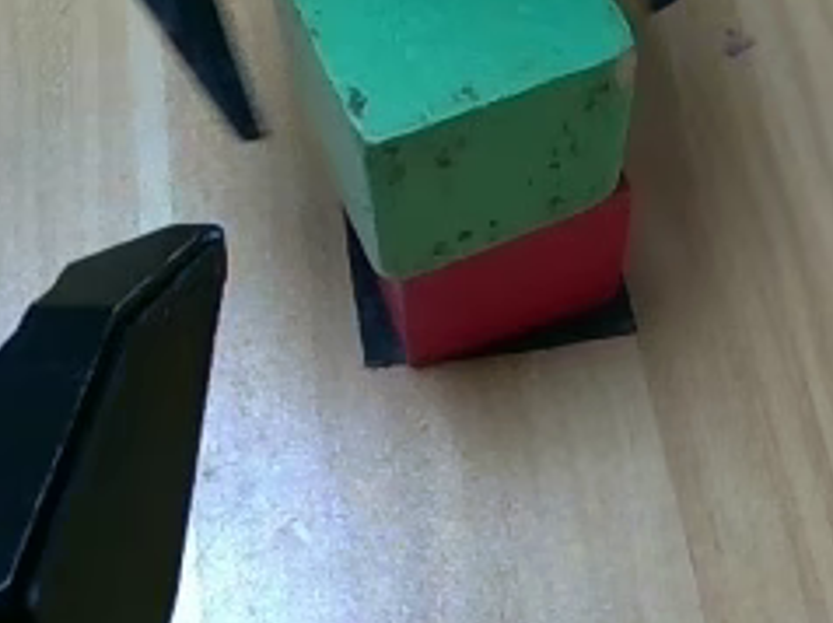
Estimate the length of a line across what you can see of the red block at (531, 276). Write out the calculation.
Physical size ≈ 4.2 cm
Endpoints: (398, 334), (626, 236)
Apparent size = √((626 - 398)² + (334 - 236)²) = 248 px
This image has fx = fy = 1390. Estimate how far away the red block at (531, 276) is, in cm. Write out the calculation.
Depth = focal length × physical size / apparent size = 1390 × 4.2 / 248 = 23.5 cm
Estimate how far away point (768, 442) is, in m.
0.239
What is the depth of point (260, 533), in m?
0.232
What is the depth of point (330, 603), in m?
0.225
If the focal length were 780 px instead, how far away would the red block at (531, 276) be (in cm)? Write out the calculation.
Depth = focal length × physical size / apparent size = 780 × 4.2 / 248 = 13.2 cm
